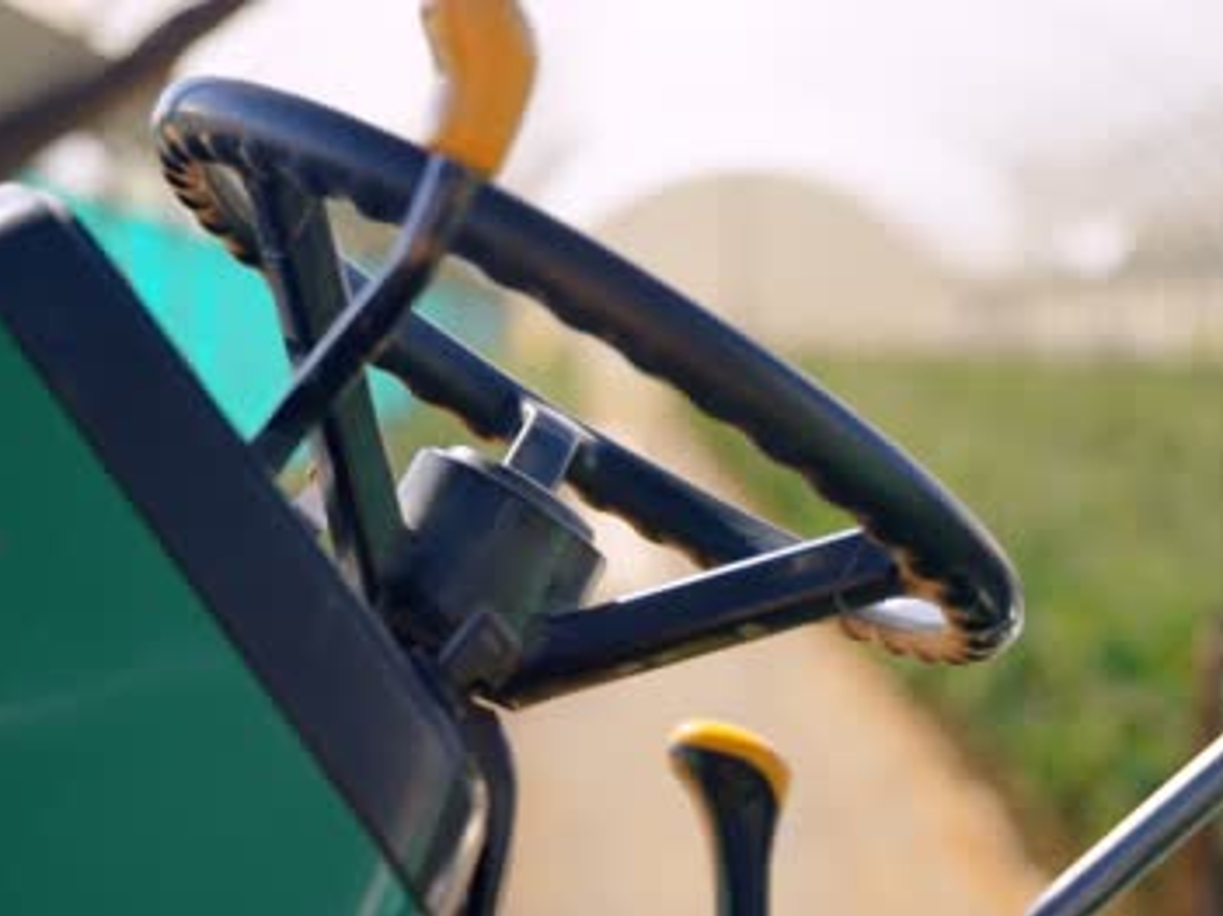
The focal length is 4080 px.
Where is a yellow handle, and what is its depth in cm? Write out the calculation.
Pixel: (729, 747)
Edges: (670, 733), (785, 767)
Size in the image = √((785 − 670)² + (767 − 733)²) = 120 px
Physical size ≈ 4.5 cm
Depth = focal length × physical size ÷ size in the image = 4080 × 4.5 ÷ 120 = 153.0 cm
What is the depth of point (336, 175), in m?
1.321
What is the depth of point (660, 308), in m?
1.322
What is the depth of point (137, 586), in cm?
122.6
